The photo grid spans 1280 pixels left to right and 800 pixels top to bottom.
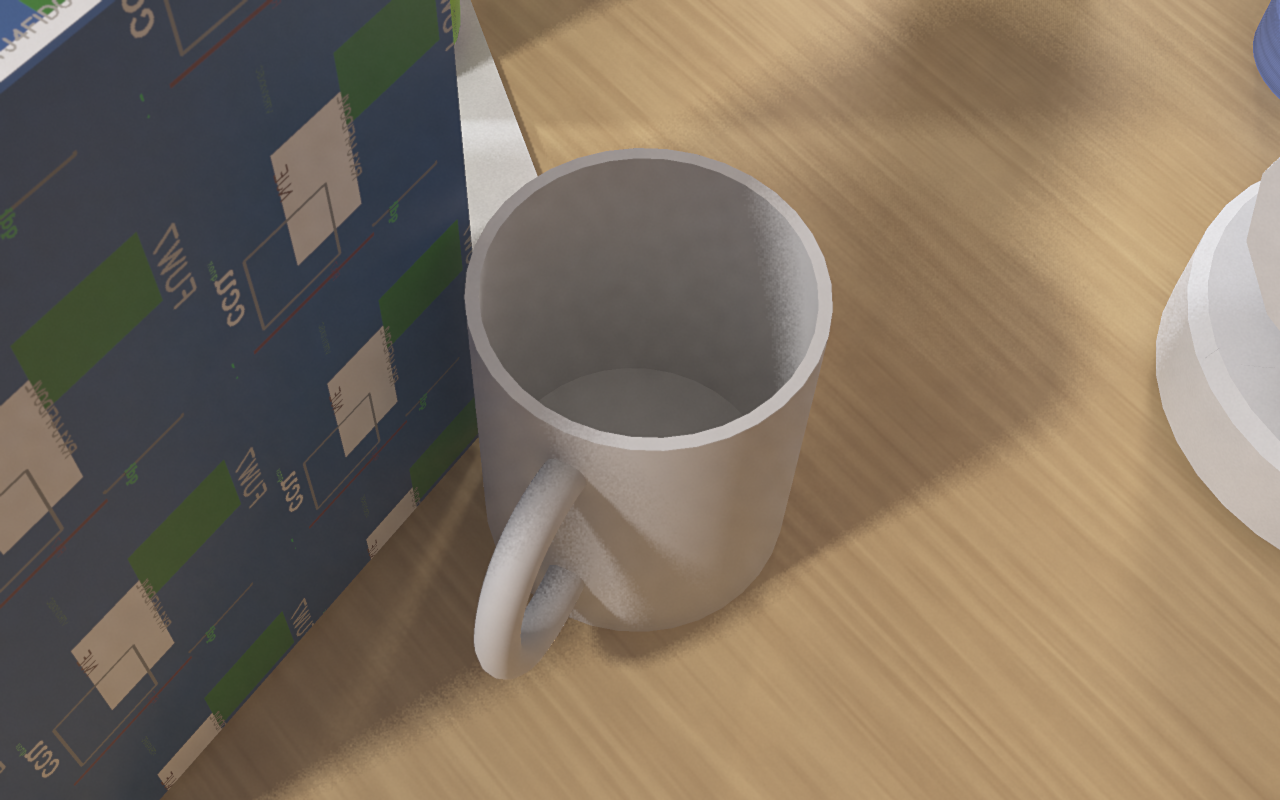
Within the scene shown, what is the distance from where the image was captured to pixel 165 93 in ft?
0.78

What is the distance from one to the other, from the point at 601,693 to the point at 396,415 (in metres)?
0.09

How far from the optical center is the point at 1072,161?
0.49 metres

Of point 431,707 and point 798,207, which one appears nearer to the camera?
point 431,707

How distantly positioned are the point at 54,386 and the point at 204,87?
0.174ft

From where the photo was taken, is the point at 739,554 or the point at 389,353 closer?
the point at 389,353

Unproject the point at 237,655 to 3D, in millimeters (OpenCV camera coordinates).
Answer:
(-92, 59, 367)

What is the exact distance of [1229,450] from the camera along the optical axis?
409 mm

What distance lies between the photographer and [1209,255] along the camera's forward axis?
42.6cm

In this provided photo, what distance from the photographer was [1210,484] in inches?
16.65

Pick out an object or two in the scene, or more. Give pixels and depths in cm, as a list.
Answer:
- mug (636,349): 42.9 cm

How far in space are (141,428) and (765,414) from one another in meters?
0.12

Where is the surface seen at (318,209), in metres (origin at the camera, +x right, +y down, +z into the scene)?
(-0.059, -0.035, 0.294)

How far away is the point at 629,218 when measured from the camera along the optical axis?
380 millimetres

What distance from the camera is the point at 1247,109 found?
499mm

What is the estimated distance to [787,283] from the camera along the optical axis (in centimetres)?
36.8

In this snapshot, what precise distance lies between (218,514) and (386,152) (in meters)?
0.08

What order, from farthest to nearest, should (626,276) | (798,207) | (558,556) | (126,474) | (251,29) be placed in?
(798,207) > (626,276) > (558,556) > (126,474) > (251,29)
